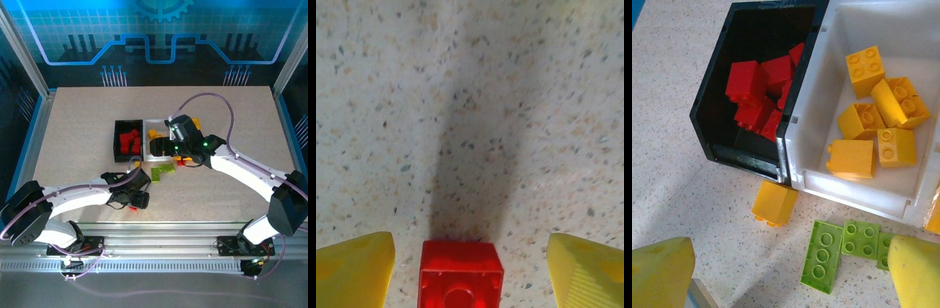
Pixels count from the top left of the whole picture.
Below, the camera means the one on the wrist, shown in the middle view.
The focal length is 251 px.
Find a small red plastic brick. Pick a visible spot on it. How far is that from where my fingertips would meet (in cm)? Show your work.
Where the fingertips would meet: pixel (470, 245), depth ≈ 9.3 cm
Small red plastic brick: pixel (461, 275), depth ≈ 9.3 cm
Ahead = object depth - fingertip depth = 9.3 - 9.3 = 0.0 cm
Right of the fingertips ≈ -0.3 cm
Down from the fingertips ≈ 1.1 cm
Straight-line distance = sqrt(ahead^2 + right^2 + down^2) = sqrt(0.0^2 + (-0.3)^2 + 1.1^2) = 1.1 cm
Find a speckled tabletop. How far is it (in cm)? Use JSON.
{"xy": [358, 96], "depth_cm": 9.8}
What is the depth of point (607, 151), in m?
0.11
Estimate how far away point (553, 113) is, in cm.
10.8
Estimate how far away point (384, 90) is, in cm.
9.9
